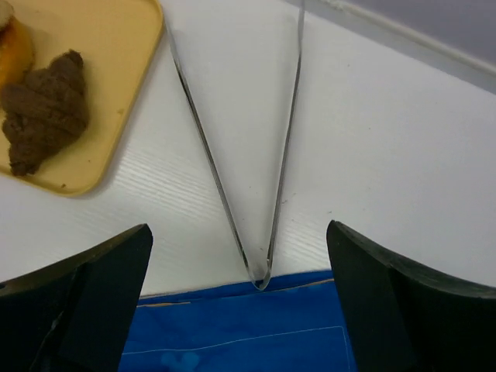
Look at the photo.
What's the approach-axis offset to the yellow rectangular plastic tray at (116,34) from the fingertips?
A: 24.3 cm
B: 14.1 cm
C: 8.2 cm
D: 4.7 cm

A

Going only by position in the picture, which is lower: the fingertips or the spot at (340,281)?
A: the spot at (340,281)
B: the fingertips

A

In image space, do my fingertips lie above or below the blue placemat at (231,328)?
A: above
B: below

A

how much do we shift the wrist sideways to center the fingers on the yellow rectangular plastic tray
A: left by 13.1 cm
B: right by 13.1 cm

A

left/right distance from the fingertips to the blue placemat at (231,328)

Left by 1.2 cm.

